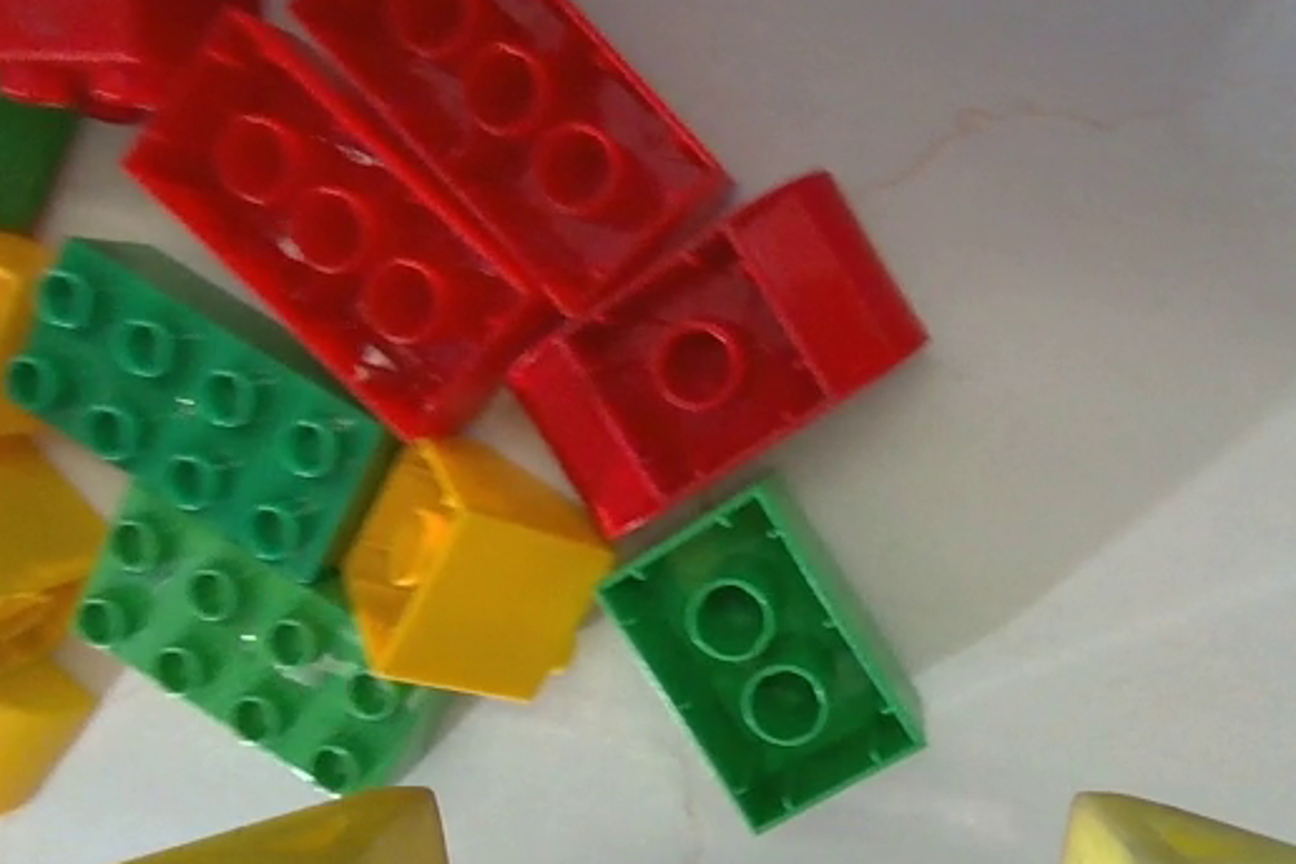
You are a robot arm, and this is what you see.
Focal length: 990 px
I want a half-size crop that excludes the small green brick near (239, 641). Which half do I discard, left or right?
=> left
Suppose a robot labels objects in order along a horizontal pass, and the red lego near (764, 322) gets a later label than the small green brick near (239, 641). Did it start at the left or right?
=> left
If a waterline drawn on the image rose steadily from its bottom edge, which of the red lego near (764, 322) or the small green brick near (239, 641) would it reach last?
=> the red lego
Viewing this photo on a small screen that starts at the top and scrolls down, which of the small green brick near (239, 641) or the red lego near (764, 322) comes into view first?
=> the red lego
